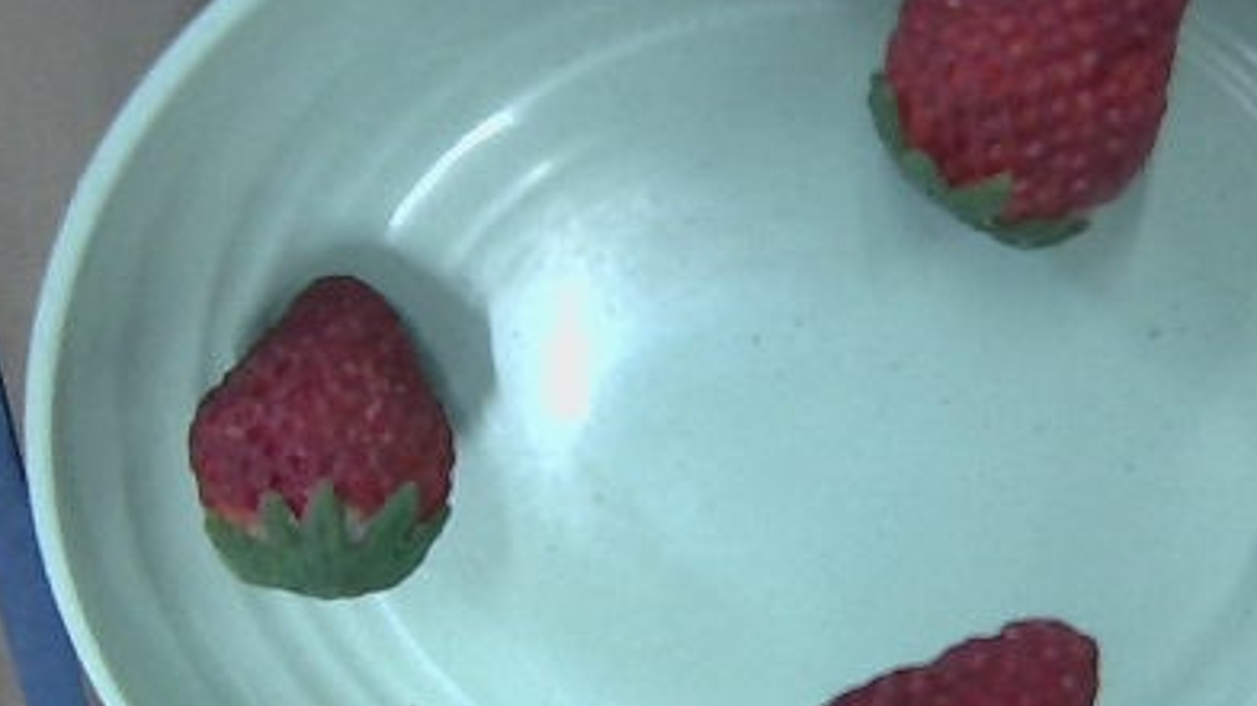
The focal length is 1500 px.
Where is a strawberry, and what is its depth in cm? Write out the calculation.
Pixel: (322, 441)
Edges: (232, 567), (419, 360)
Size in pixels = √((419 − 232)² + (567 − 360)²) = 279 px
True size ≈ 3.3 cm
Depth = focal length × true size / size in pixels = 1500 × 3.3 / 279 = 17.7 cm
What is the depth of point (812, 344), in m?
0.195
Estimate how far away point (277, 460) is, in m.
0.174
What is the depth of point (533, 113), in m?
0.174
